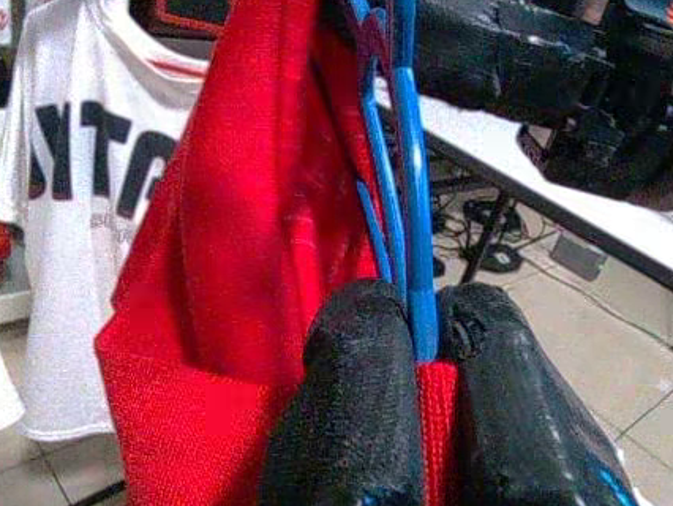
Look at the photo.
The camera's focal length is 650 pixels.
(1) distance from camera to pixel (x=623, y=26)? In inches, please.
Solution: 6.3
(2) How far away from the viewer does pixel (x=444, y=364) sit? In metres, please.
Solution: 0.075
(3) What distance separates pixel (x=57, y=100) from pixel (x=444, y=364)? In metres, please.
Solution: 0.684
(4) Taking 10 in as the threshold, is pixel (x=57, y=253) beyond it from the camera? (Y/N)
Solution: Y
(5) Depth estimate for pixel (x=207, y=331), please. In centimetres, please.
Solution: 14.3
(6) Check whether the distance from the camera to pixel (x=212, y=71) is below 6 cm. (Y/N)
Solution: N
